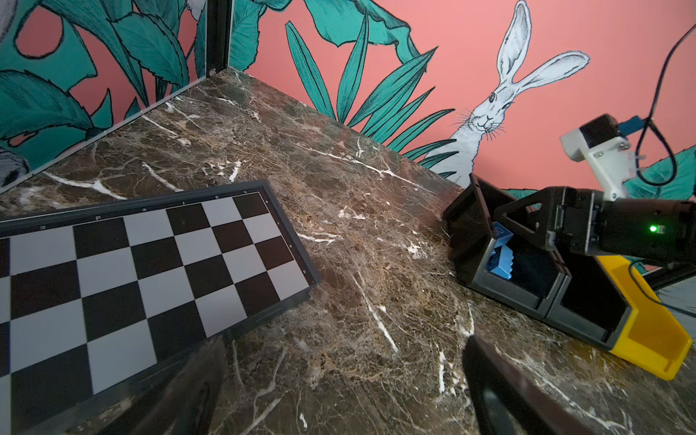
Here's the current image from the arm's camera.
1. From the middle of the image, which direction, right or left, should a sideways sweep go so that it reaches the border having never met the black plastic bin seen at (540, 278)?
Left
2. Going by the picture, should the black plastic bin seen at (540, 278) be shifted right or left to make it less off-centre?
Left
